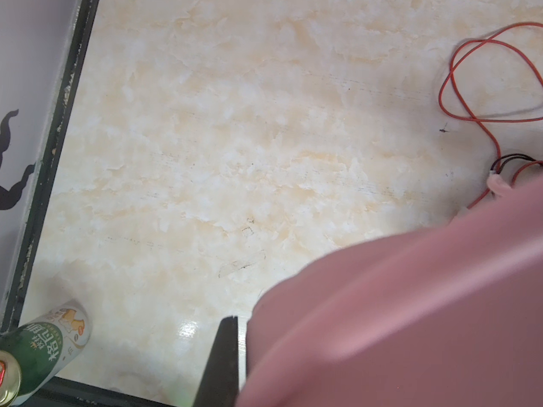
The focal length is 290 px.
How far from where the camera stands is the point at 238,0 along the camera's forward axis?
40.3 centimetres

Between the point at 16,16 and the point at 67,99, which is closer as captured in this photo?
the point at 16,16

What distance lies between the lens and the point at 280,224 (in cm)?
40.7

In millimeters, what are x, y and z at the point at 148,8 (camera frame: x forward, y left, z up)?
(392, 187, 277)

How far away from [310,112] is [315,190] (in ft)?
0.342

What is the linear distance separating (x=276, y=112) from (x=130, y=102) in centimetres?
21.5

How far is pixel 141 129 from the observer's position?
392 millimetres

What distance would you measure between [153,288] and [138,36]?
1.132 ft

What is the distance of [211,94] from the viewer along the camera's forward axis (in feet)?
1.312

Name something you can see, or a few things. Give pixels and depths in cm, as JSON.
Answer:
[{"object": "drink can", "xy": [28, 353], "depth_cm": 28.5}]

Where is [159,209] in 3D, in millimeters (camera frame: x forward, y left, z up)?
(395, 159, -7)

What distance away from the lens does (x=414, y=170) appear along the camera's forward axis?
0.421 m

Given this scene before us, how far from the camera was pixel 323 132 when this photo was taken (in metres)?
0.412

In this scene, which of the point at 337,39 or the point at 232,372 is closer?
the point at 232,372

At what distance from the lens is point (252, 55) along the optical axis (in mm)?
404

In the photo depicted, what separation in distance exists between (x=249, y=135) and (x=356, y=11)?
0.779ft

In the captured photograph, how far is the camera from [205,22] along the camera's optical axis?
399mm
